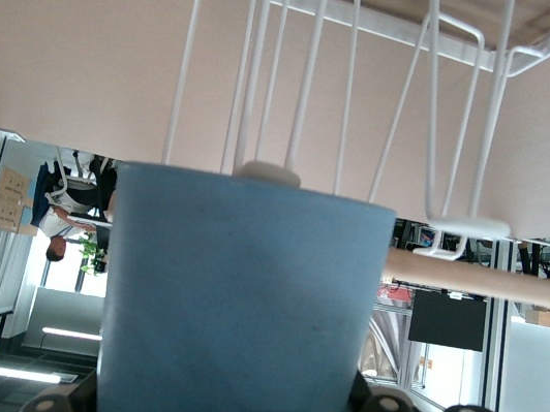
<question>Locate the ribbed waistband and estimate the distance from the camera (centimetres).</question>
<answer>no ribbed waistband in this image</answer>
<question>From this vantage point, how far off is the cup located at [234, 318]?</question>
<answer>8.7 cm</answer>
